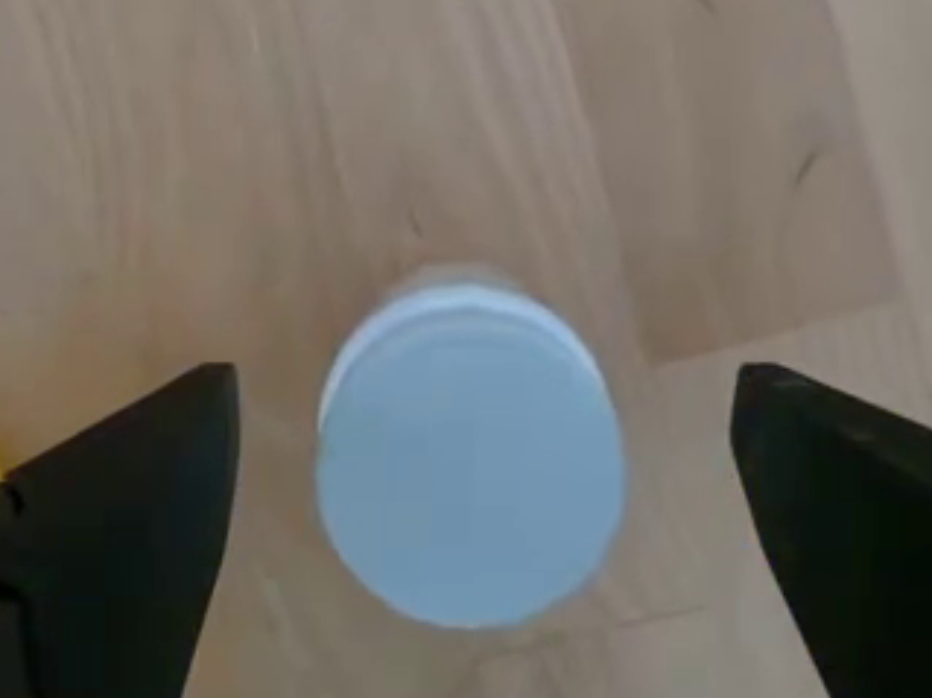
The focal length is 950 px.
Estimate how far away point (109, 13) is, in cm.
17.8
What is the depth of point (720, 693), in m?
0.183
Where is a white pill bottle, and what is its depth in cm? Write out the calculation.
Position in the image: (471, 451)
Endpoints: (316, 454), (623, 454)
Size in pixels = 623 − 316 = 307 px
Actual size ≈ 3.7 cm
Distance = focal length × actual size ÷ size in pixels = 950 × 3.7 ÷ 307 = 11.4 cm
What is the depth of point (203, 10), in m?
0.177
